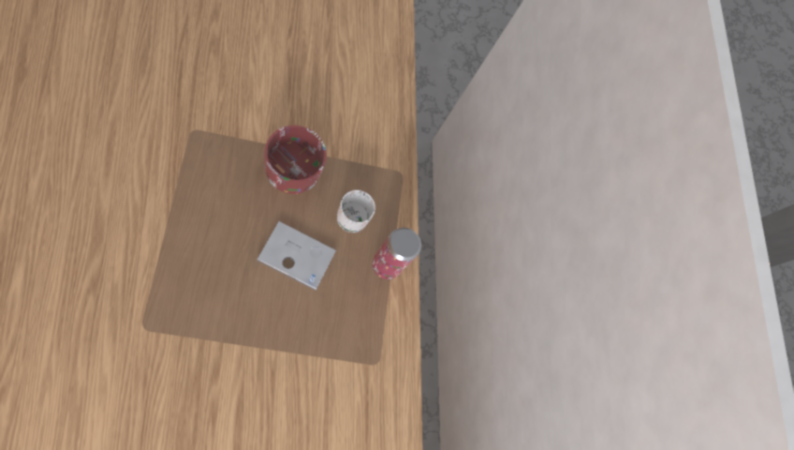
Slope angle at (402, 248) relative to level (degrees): 0
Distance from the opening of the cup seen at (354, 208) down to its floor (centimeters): 5.1
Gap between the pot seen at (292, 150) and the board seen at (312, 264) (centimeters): 5.5
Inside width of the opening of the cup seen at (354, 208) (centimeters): 5.4
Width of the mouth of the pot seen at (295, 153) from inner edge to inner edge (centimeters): 9.4
